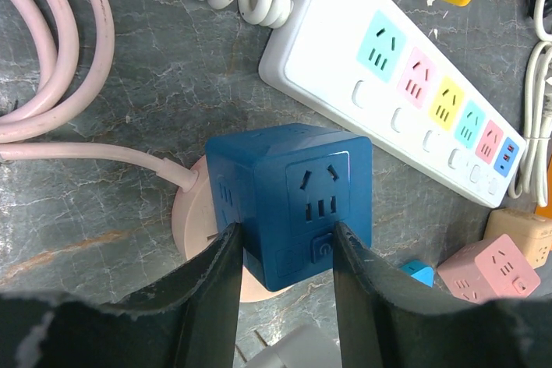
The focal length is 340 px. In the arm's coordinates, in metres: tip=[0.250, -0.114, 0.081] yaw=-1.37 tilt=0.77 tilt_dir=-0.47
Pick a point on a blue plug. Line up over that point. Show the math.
Blue plug: at (289, 171)
Where the gripper would land: (286, 230)
Offset right in the picture ≈ -0.004 m
Offset up in the picture ≈ 0.029 m
Picture right, in the arm's axes = (cos(yaw), sin(yaw)) = (cos(-1.37), sin(-1.37)) = (0.199, -0.980)
Picture up, in the arm's axes = (-sin(yaw), cos(yaw)) = (0.980, 0.199)
Move = offset right × picture right + offset up × picture up = -0.004 × (0.199, -0.980) + 0.029 × (0.980, 0.199) = (0.028, 0.010) m
Target = tip + move = (0.250, -0.114) + (0.028, 0.010) = (0.278, -0.104) m
Length of the move = √(0.028² + 0.010²) = 0.030 m
Lined up before the move (within 0.02 m)? 0.030 ≥ 0.02, so no
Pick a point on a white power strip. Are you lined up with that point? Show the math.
White power strip: at (351, 60)
Where the gripper would land: (286, 230)
Offset right in the picture ≈ 0.072 m
Offset up in the picture ≈ 0.075 m
Picture right, in the arm's axes = (cos(yaw), sin(yaw)) = (cos(-1.37), sin(-1.37)) = (0.199, -0.980)
Picture up, in the arm's axes = (-sin(yaw), cos(yaw)) = (0.980, 0.199)
Move = offset right × picture right + offset up × picture up = 0.072 × (0.199, -0.980) + 0.075 × (0.980, 0.199) = (0.088, -0.056) m
Target = tip + move = (0.250, -0.114) + (0.088, -0.056) = (0.338, -0.170) m
Length of the move = √(0.088² + (-0.056)²) = 0.104 m
Lined up (within 0.02 m)? 0.104 ≥ 0.02, so no
